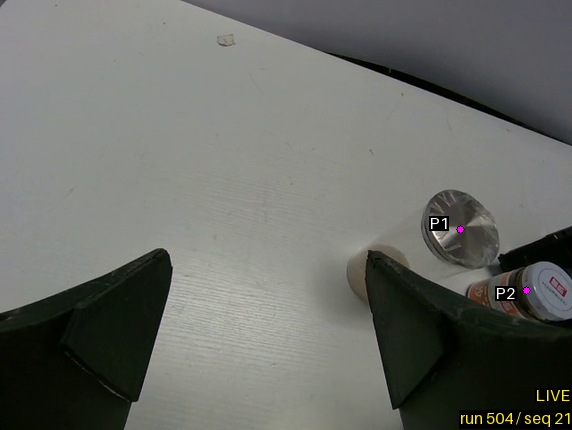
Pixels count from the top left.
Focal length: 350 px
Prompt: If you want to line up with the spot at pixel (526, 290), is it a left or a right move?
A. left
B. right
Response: B.

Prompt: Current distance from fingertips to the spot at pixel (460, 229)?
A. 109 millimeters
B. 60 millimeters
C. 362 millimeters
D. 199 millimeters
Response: D.

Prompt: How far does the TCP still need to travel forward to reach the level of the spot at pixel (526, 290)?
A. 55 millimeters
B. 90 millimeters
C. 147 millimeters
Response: B.

